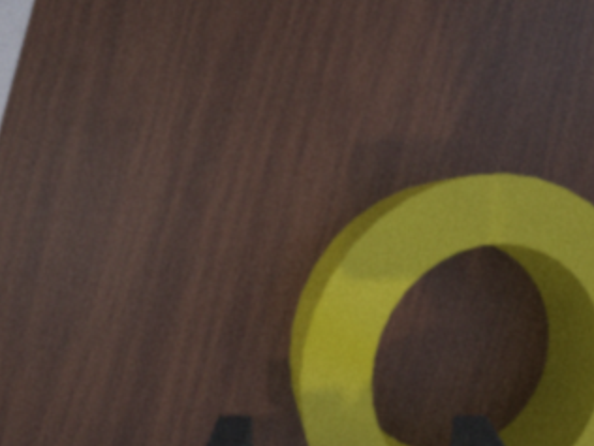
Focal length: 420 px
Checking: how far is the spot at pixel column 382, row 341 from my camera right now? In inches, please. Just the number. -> 5.3
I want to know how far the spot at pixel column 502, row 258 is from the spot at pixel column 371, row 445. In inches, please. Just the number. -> 3.0
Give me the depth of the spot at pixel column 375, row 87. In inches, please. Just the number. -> 5.3
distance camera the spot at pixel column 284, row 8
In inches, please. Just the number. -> 5.1
